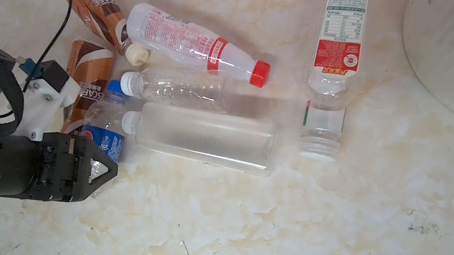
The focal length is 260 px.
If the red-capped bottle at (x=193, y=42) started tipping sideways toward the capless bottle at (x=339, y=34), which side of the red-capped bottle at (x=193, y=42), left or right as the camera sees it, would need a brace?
right
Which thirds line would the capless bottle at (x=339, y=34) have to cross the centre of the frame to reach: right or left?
left
